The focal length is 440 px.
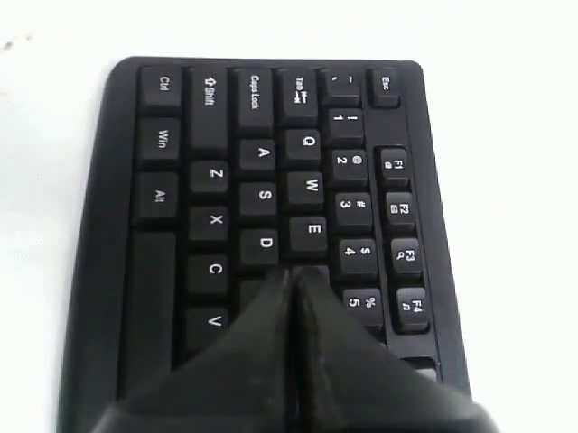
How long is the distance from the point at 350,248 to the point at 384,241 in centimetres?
1.5

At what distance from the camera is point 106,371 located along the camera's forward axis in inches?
6.08

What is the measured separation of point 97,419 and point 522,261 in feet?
0.598

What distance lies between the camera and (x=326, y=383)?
0.204 feet

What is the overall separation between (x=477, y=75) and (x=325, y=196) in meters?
0.113

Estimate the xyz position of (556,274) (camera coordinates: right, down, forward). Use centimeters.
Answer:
(12.0, 3.4, 20.2)

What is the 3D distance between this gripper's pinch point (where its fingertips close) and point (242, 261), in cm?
5.1

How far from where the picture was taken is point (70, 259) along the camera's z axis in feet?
0.586

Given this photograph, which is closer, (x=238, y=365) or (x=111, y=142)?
(x=238, y=365)

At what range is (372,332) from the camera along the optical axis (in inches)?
6.47

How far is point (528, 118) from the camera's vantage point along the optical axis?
0.224 meters

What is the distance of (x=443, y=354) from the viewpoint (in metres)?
0.166

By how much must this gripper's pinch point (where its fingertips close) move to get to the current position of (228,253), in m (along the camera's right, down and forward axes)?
(-0.025, -0.013, 0.048)

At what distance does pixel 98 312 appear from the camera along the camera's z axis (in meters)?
0.161

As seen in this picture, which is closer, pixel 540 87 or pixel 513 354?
pixel 513 354

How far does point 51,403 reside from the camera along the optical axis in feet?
0.536

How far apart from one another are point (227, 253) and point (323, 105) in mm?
76

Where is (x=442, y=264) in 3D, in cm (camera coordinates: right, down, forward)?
(6.1, 2.6, 17.7)

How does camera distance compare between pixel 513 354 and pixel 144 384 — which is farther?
pixel 513 354

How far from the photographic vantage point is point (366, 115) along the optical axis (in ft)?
0.632

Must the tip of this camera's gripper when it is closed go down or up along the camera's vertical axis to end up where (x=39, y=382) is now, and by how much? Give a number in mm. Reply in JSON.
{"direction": "down", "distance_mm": 34}

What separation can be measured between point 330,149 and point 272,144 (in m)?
0.024

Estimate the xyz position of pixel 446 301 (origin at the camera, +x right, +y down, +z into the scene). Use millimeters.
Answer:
(61, 40, 172)

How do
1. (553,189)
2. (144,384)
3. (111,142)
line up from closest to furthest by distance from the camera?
(144,384), (111,142), (553,189)

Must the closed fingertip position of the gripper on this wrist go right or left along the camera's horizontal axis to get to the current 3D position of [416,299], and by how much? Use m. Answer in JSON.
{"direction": "right", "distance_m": 0.047}

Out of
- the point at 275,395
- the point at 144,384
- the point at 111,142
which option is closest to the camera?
the point at 275,395

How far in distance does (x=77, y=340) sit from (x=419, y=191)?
0.141 m
